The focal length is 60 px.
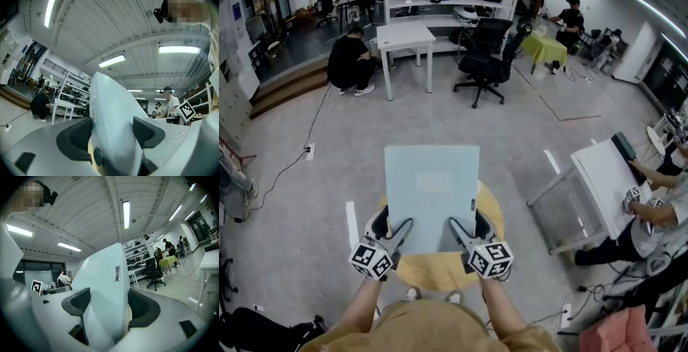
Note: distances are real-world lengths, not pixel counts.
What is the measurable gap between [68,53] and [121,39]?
2852mm

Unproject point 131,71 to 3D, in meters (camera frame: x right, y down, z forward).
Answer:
(1.162, -0.872, 2.921)

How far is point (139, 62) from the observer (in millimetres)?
2116

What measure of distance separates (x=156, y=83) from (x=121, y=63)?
266.4 cm

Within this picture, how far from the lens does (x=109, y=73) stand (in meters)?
3.69

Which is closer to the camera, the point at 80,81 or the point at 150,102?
the point at 80,81

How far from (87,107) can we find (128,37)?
287.9 cm

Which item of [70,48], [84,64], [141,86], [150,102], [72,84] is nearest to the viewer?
[70,48]

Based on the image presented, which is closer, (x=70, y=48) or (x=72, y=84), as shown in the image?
(x=70, y=48)

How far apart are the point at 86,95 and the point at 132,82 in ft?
15.63

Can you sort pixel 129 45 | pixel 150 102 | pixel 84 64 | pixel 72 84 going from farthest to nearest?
pixel 72 84 → pixel 150 102 → pixel 84 64 → pixel 129 45

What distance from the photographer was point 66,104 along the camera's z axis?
5.215ft

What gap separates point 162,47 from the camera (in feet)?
3.06

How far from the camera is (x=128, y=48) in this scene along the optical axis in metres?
1.71

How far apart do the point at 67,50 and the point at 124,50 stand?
9.433ft

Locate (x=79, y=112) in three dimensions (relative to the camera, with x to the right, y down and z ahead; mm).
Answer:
(-1525, 1229, 2666)

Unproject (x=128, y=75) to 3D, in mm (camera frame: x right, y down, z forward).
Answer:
(1170, -746, 3335)

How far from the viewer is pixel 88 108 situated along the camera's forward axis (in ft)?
7.52

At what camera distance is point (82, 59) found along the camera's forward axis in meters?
2.92

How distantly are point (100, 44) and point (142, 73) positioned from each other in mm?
2378

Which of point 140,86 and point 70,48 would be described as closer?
point 70,48

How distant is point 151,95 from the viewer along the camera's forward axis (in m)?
4.70

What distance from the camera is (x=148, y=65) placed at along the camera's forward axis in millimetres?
2112
